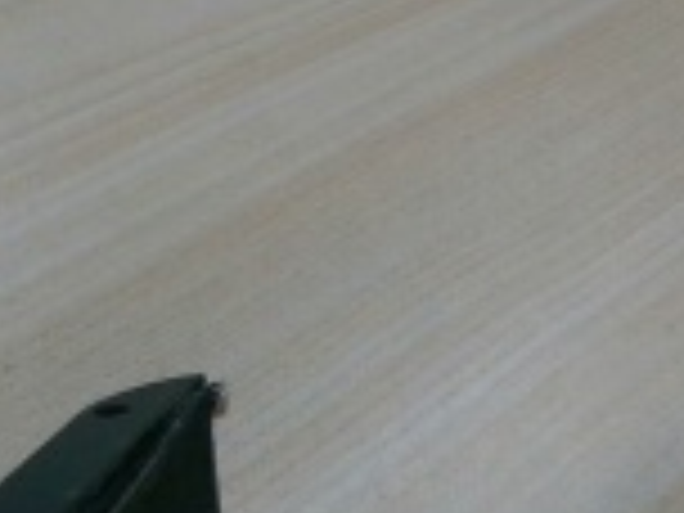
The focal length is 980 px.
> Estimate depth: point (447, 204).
about 16.8 centimeters
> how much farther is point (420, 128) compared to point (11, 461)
about 4.2 centimeters
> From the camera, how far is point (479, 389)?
about 14.5 centimeters
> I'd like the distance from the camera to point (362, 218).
about 16.6 centimeters
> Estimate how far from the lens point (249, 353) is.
about 14.9 centimeters
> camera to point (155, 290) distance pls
about 15.6 centimeters
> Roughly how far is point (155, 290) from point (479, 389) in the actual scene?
about 5.2 centimeters
